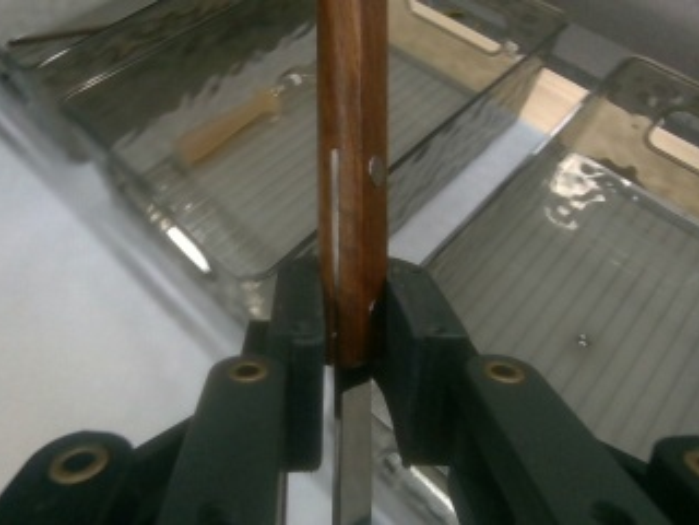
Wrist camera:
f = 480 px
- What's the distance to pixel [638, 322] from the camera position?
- The camera is 0.282 m from pixel [638, 322].
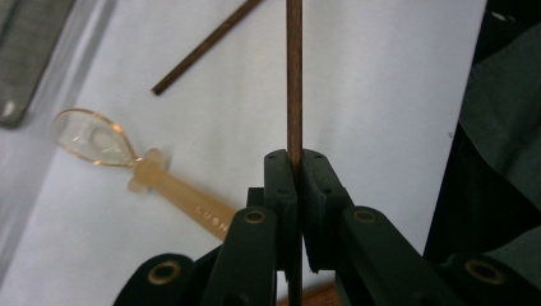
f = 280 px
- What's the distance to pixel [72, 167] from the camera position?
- The camera is 0.164 m from pixel [72, 167].
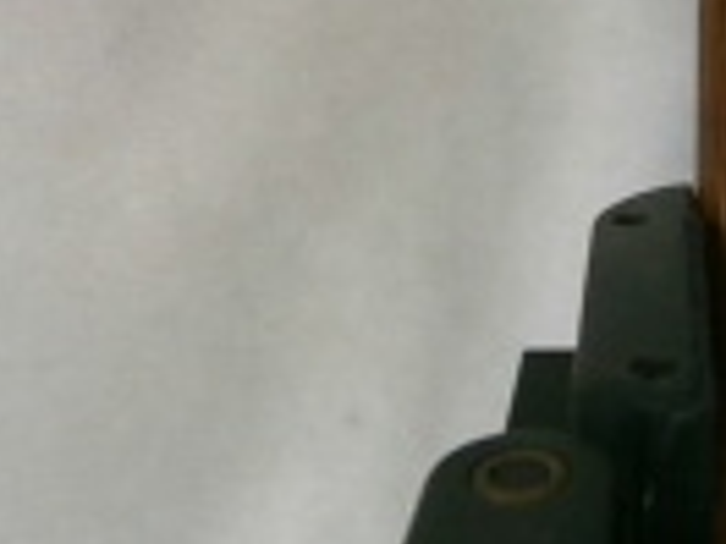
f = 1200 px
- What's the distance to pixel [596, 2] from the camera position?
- The camera is 0.160 m from pixel [596, 2].
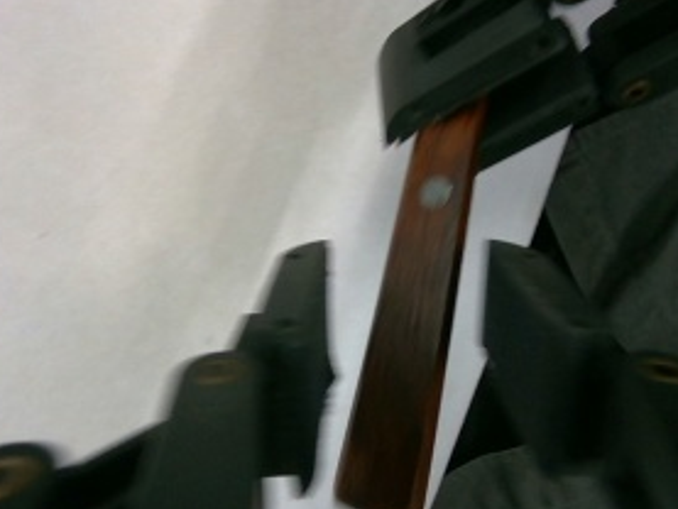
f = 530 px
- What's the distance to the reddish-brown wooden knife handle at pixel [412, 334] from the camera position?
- The camera is 0.110 m from the reddish-brown wooden knife handle at pixel [412, 334].
